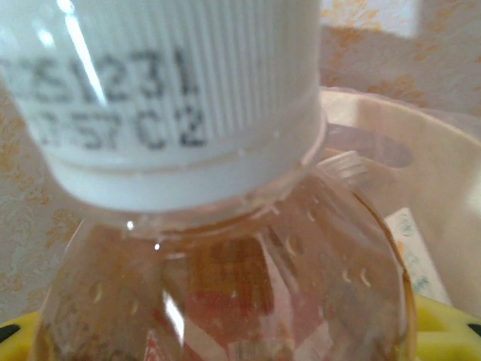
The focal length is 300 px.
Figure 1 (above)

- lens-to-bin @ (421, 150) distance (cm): 20.3
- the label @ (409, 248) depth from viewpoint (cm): 20.4
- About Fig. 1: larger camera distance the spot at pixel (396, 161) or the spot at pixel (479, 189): spot at pixel (396, 161)
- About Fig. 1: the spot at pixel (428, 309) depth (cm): 6.7
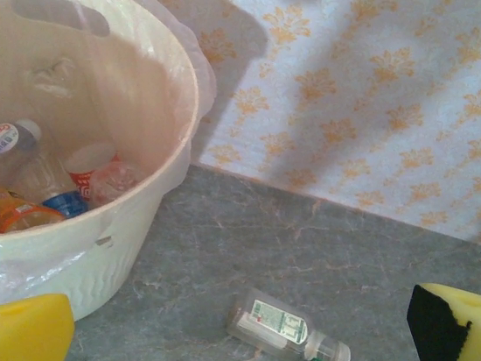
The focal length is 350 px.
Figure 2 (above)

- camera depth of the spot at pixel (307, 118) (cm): 50.9
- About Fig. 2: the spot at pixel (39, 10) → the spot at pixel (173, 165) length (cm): 23.2
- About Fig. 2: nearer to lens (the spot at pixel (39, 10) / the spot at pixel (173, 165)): spot at pixel (173, 165)
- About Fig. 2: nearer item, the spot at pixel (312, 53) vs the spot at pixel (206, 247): spot at pixel (312, 53)
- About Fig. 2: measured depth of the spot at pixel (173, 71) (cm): 29.7
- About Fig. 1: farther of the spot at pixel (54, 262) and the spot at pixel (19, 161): spot at pixel (54, 262)
